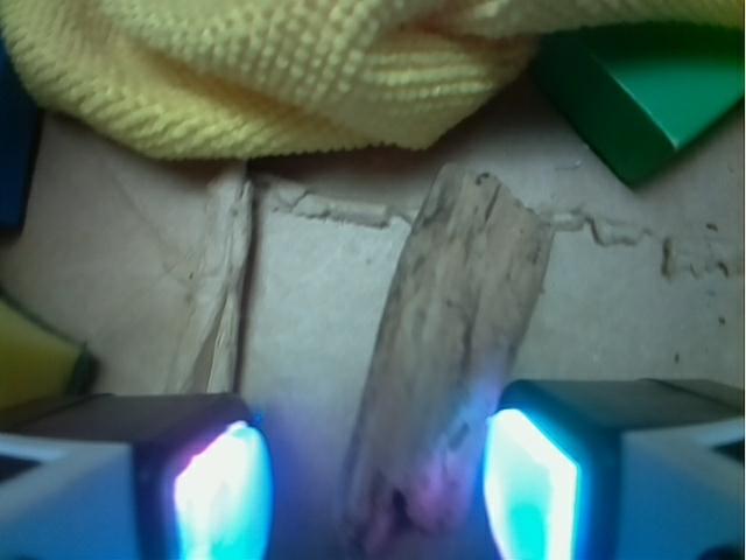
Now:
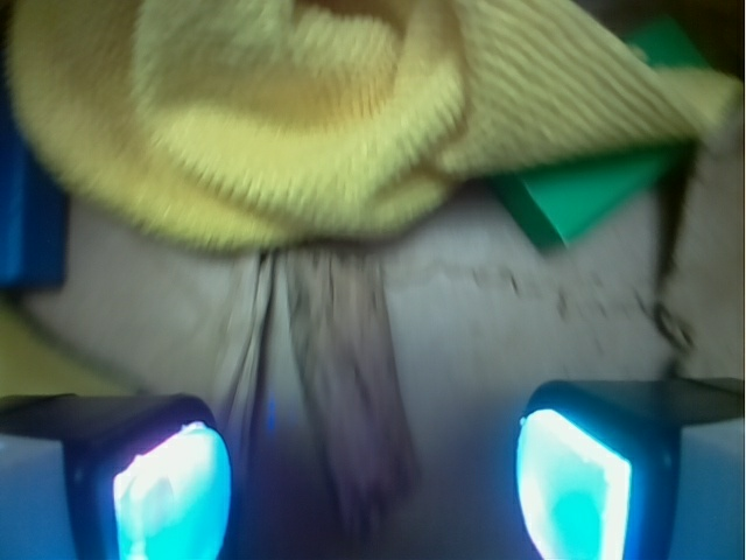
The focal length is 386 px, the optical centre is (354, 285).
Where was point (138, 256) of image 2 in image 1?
[104, 189]
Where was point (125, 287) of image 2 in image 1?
[86, 227]
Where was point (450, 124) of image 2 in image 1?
out of view
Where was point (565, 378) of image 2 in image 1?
[674, 365]
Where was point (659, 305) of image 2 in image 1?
out of view
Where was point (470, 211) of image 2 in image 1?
[527, 132]
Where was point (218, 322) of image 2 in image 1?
[187, 269]
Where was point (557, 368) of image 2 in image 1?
[662, 349]
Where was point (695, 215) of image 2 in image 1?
out of view
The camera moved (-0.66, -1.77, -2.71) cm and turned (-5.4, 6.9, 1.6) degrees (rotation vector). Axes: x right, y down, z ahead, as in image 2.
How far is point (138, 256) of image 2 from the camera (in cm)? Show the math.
In image 1: (104, 189)
Lens distortion: too large to triangulate
Estimated depth ≈ 9.5 cm
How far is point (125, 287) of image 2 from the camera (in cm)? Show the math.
In image 1: (86, 227)
Lens distortion: too large to triangulate
Estimated depth ≈ 9.5 cm
